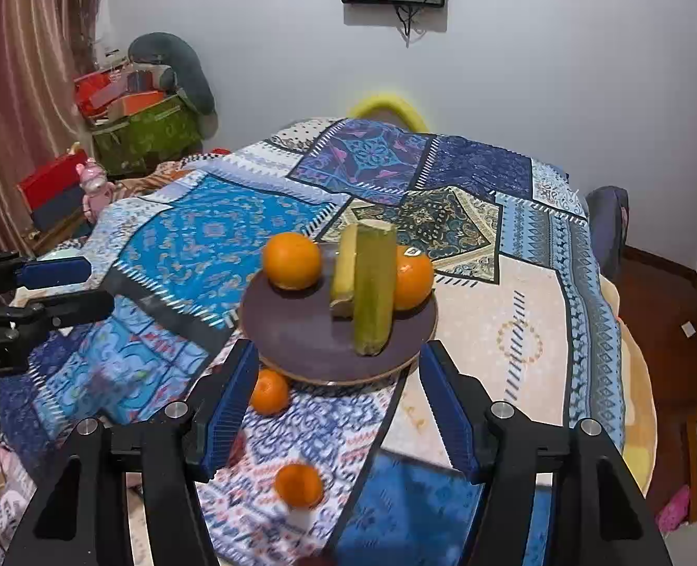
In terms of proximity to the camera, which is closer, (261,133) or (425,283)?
(425,283)

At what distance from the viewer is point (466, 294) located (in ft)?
1.137

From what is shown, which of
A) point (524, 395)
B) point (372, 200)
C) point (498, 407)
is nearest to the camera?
point (498, 407)

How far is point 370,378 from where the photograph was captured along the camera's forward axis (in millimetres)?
250

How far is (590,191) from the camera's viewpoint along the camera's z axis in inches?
45.46

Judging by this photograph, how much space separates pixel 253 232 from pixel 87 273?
0.867 feet

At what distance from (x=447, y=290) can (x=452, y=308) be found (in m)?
0.029

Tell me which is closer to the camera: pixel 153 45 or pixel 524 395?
pixel 524 395

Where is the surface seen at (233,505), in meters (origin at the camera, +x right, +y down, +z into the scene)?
(-0.083, 0.168, 0.187)

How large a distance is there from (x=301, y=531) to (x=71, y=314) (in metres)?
0.203

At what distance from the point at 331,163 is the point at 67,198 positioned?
35.60 inches

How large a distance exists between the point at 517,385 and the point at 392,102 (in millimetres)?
1246

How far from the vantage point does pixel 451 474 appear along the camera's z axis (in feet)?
0.702

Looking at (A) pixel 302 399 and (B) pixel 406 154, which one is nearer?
(A) pixel 302 399

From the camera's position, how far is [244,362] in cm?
10.2

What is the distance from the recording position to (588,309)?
318mm

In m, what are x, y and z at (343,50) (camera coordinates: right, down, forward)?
(-0.011, -0.965, 1.087)

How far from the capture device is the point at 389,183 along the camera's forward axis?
0.536 metres

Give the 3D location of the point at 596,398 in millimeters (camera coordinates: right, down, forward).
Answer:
(257, 122, 244)

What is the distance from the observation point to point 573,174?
1.140 metres

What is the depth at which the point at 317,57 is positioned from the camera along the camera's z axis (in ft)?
3.721

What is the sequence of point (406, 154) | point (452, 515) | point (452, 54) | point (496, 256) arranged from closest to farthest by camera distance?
point (452, 515), point (496, 256), point (406, 154), point (452, 54)

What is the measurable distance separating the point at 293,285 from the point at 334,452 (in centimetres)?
17.1
